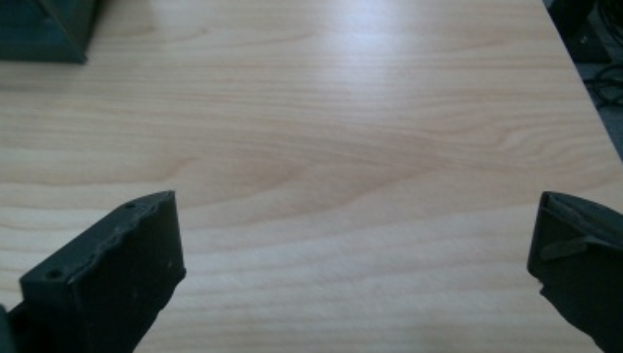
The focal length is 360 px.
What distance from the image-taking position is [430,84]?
188 millimetres

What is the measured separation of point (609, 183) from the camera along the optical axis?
153 mm

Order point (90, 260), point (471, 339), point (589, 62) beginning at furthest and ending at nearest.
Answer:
point (589, 62)
point (471, 339)
point (90, 260)

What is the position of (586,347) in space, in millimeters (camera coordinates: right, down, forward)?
(95, 59, 118)

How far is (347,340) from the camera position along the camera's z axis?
0.402 ft

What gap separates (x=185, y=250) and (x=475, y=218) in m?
0.12

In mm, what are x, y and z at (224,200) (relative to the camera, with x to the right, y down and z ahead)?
(-37, 10, 154)

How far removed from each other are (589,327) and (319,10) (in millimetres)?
215

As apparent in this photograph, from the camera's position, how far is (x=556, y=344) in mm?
119

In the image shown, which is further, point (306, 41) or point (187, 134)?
point (306, 41)

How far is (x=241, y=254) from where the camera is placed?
0.14m

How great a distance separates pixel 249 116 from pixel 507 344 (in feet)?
0.48

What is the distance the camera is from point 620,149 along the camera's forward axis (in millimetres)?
983

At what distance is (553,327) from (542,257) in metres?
0.07

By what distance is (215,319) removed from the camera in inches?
5.03

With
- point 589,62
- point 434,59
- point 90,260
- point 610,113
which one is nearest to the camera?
point 90,260

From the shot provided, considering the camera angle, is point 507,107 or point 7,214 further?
point 507,107

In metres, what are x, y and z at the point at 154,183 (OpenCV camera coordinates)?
(-0.069, 0.003, 0.160)

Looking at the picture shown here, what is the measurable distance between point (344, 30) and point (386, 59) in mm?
36

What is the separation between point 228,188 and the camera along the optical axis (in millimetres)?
157

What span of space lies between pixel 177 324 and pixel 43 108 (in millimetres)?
139

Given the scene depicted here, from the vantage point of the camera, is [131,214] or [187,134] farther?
[187,134]

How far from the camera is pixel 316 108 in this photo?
18.1 cm
